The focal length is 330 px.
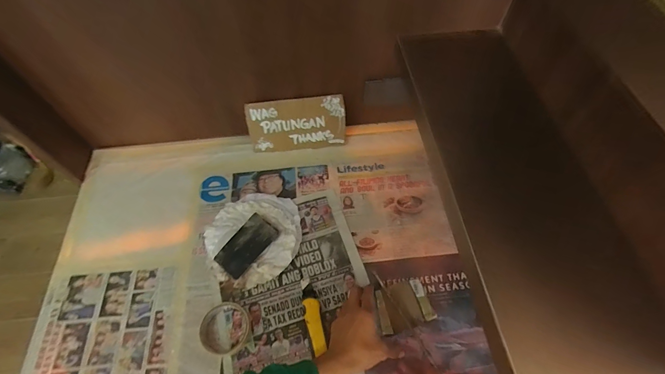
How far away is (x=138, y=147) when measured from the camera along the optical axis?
28.80 inches

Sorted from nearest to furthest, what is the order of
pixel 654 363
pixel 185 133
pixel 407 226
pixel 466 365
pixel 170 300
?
pixel 654 363, pixel 466 365, pixel 170 300, pixel 407 226, pixel 185 133

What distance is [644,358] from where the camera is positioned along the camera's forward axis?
351 mm

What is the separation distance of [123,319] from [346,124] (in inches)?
23.34

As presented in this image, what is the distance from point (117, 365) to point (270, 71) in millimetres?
608

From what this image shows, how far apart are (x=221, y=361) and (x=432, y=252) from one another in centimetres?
42.7

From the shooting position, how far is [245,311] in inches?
23.04

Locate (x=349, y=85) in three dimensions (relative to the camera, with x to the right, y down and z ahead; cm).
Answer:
(3.6, -22.0, 70.9)

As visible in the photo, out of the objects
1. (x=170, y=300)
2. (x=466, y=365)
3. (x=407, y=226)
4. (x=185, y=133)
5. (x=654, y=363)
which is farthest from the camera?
(x=185, y=133)

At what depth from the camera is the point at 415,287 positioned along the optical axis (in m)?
0.591

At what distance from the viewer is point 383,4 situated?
60.0cm

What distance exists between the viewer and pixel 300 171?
74.1 centimetres

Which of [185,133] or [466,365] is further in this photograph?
[185,133]

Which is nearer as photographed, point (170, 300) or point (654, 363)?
point (654, 363)

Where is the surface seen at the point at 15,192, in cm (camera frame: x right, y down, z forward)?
(-154.1, 2.9, 155.7)

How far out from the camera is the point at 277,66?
2.232ft

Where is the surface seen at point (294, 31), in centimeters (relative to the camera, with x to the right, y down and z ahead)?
(-7.4, -29.9, 63.1)

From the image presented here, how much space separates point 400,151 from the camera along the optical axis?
0.766m

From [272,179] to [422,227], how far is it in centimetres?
33.9

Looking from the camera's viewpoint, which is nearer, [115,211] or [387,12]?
[387,12]

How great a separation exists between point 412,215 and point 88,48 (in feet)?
3.151

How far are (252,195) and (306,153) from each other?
0.165 metres

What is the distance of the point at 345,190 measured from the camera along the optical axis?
0.714 meters
